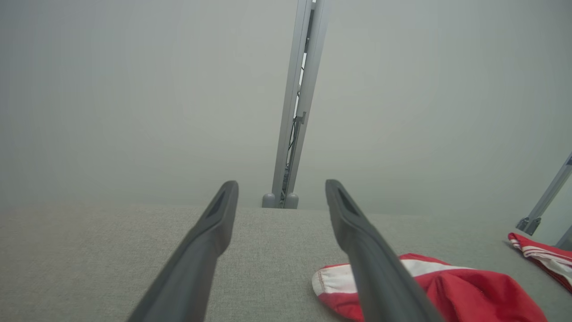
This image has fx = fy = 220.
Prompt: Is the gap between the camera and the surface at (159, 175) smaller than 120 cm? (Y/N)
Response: Y.

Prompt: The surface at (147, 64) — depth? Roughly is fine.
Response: Looks like 50 cm.

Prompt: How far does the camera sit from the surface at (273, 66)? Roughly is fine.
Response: Close to 53 cm.

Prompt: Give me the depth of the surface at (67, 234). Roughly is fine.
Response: About 28 cm from the camera.

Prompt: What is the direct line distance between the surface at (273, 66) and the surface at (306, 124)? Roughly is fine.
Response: About 17 cm apart.

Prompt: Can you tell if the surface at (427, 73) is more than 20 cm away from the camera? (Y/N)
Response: Y.

